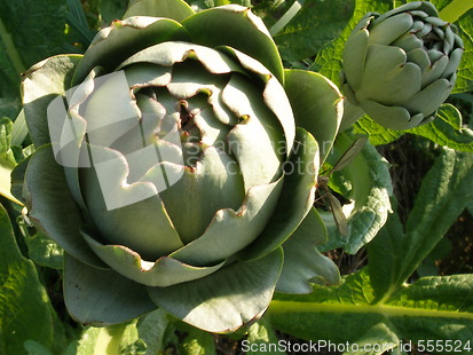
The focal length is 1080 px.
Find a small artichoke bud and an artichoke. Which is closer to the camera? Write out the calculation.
Small artichoke bud: pixel (401, 64), depth ~ 41.4 cm
Artichoke: pixel (179, 166), depth ~ 36.8 cm
Depths: 36.8 < 41.4
Answer: artichoke
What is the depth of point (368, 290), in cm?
53.6
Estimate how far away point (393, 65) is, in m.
0.417
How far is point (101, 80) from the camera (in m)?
0.393
